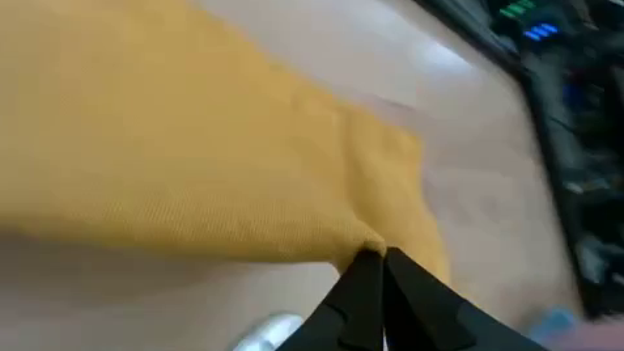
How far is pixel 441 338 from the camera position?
61 mm

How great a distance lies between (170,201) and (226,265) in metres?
0.038

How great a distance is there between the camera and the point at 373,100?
0.290 m

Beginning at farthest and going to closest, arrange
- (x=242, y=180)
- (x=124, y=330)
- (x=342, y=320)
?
1. (x=242, y=180)
2. (x=124, y=330)
3. (x=342, y=320)

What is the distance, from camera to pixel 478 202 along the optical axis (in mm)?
403

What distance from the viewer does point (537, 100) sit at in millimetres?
722

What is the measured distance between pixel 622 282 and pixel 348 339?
0.772 m

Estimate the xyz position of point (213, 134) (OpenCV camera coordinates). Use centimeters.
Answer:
(-3.6, -1.5, 15.8)

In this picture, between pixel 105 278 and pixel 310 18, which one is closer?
pixel 105 278

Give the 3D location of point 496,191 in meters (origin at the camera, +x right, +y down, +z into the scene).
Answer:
(0.206, 0.018, 0.460)

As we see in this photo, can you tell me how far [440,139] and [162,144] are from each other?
0.912 ft

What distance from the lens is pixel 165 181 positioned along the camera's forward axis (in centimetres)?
13.7

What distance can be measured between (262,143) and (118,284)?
71 mm

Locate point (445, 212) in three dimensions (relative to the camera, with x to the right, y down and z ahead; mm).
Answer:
(107, 30, 333)

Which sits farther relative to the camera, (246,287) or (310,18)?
(310,18)

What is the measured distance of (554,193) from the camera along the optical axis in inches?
27.32

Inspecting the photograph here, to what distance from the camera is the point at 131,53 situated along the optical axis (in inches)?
5.81

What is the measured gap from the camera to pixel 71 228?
11.8 centimetres

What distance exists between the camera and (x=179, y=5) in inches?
6.61

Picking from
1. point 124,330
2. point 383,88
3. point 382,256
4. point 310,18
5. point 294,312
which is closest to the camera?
point 382,256

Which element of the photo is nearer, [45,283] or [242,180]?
[45,283]

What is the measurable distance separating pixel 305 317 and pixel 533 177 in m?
0.567

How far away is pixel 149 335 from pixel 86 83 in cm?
7.9
